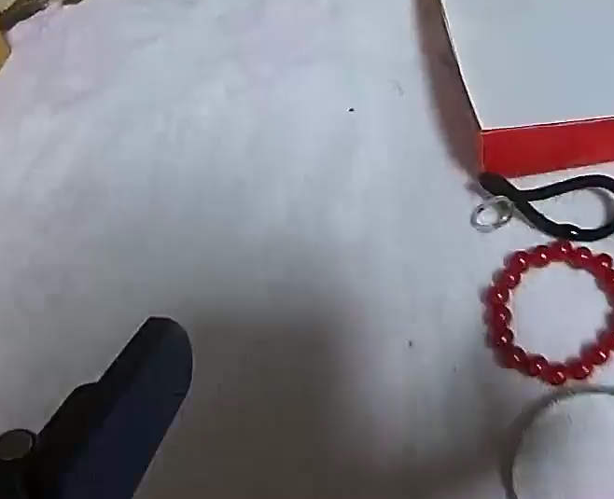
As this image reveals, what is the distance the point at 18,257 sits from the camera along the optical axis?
1.046 ft

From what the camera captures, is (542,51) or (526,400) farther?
(542,51)

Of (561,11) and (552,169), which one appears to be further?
(561,11)

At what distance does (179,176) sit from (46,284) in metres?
0.100

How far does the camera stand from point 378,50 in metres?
0.341

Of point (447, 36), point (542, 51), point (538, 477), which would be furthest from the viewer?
point (447, 36)

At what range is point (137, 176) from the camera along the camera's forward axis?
1.073 ft

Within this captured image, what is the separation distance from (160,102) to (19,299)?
0.517 feet

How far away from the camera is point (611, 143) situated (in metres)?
0.234

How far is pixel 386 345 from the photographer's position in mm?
230

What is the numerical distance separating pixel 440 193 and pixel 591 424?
0.419 ft

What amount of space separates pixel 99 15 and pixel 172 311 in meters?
0.356

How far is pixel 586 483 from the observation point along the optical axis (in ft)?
0.579

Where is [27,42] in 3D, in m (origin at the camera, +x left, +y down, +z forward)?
(0.297, -0.193, 0.511)

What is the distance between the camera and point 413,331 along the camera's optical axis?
229 mm

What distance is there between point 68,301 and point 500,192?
0.225 meters

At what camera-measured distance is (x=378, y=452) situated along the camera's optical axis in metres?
0.207

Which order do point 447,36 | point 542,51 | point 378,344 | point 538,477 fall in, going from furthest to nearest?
1. point 447,36
2. point 542,51
3. point 378,344
4. point 538,477

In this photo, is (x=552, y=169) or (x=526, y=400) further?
(x=552, y=169)

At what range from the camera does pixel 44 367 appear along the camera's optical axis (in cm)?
26.9

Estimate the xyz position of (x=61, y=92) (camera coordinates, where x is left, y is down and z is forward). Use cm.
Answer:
(20.1, -11.4, 41.6)

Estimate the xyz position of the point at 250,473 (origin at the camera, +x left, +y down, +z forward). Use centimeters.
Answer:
(2.5, 8.9, 21.5)

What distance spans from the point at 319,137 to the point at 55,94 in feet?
0.805
